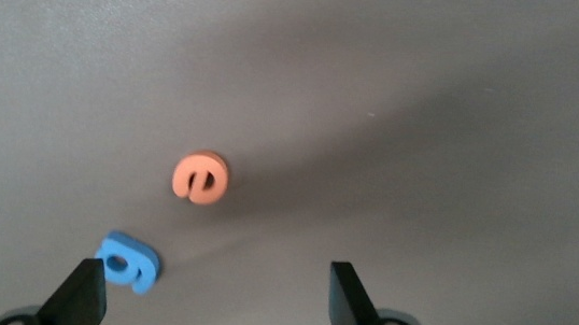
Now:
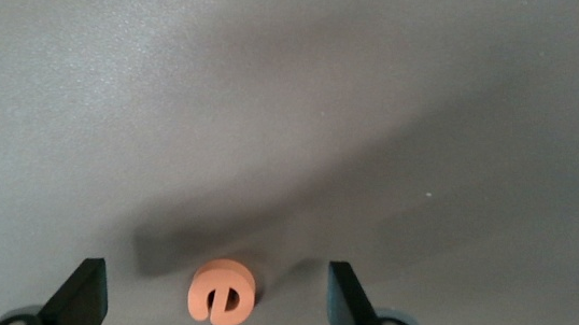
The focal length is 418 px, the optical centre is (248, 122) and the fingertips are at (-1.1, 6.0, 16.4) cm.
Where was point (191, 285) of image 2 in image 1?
[176, 167]
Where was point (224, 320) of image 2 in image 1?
[201, 198]
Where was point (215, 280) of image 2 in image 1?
[196, 164]
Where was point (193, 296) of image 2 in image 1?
[177, 176]
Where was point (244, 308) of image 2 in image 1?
[219, 189]
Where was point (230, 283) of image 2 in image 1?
[208, 168]
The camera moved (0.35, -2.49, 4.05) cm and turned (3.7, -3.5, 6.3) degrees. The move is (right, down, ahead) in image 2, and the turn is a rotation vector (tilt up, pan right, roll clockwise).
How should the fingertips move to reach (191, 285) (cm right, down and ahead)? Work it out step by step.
In image 1: (176, 167)
Lens distortion: small
Corrected for the turn = (176, 167) rotated by (-3.7, 3.5, -6.3) degrees = (208, 200)
Shift in y = 200 − 285 = -85 px
Pixels from centre = 200 − 122 = 78 px
Depth = (focal length × move down − pixels from centre × move ahead) ÷ shift = (418 × (-2.49) − 78 × 4.05) ÷ (-85) = (-1040.82 − 315.9) ÷ (-85) = -1356.72 ÷ (-85) = 16.0 cm
Right of the camera = (x − centre x) × depth ÷ focal length = (191 − 248) × 16.0 ÷ 418 = -2.2 cm
Down from the camera = (y − centre y) × depth ÷ focal length = (285 − 122) × 16.0 ÷ 418 = 6.2 cm
Offset = (right, down, depth) − fingertips = (-2.2, 6.2, 16.0) − (-1.1, 6.0, 16.4) = (-1.1, 0.2, -0.4) cm
Would closing now pinch that exact spot? yes
